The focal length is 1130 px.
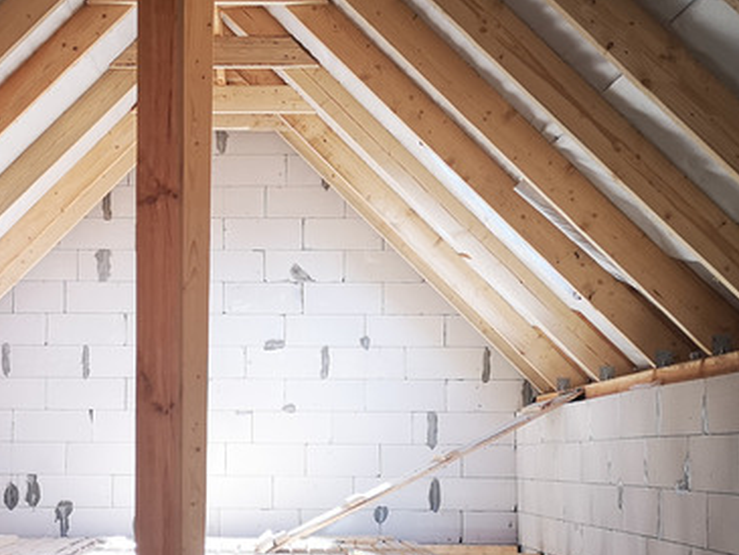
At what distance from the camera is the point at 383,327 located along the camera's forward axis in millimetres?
9167

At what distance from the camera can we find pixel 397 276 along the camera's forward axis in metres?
9.24

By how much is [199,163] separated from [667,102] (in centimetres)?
298

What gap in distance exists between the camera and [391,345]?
915 cm

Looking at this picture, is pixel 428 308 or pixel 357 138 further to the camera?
pixel 428 308

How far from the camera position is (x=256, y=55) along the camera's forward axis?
24.1 feet

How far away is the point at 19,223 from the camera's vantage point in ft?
25.6

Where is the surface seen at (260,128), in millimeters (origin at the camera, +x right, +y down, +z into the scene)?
(-865, -1160, 8934)

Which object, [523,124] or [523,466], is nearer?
[523,124]

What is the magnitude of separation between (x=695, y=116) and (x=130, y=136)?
519 cm

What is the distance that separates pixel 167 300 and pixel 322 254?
597 centimetres

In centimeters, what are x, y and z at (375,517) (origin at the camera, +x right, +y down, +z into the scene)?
(5, 191, 893)

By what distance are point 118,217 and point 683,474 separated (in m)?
5.17

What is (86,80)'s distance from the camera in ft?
22.7

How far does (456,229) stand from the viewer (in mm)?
7153

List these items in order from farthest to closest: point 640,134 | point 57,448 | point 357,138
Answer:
point 57,448 > point 357,138 > point 640,134

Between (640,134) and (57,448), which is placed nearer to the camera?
(640,134)

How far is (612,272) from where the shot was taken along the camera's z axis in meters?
5.94

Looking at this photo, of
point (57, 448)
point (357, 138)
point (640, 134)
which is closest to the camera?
point (640, 134)

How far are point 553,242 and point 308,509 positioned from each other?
383 cm

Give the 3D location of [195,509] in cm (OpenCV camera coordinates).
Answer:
(-97, 129, 615)

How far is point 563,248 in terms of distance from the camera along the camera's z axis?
5.94m

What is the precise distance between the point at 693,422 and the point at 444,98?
188cm
